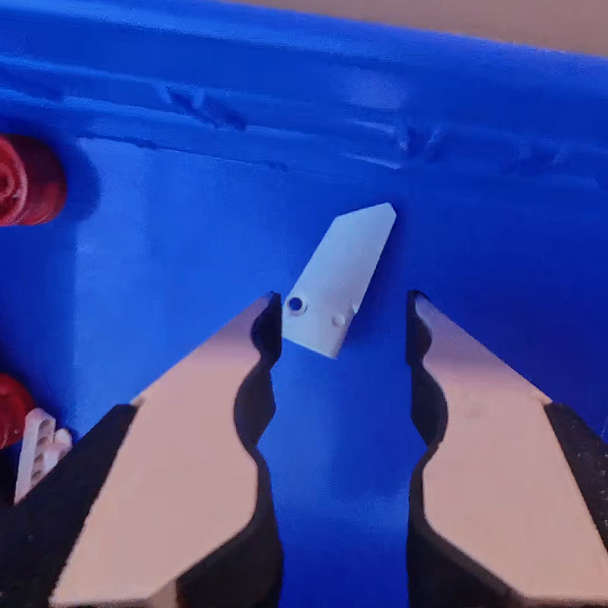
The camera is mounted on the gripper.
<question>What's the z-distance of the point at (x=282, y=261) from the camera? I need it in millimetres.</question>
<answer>183</answer>
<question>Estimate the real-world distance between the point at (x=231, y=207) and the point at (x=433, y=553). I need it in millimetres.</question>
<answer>142</answer>
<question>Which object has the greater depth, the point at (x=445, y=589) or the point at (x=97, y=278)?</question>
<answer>point at (x=97, y=278)</answer>
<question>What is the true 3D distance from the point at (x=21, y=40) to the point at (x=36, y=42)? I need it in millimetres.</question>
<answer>3</answer>
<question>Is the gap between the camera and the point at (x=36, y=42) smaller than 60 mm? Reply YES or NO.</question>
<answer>NO.</answer>
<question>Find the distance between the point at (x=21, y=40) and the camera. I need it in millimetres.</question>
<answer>97</answer>
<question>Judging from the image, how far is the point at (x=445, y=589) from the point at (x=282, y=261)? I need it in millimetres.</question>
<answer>131</answer>
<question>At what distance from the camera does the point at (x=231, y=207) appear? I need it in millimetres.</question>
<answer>183</answer>
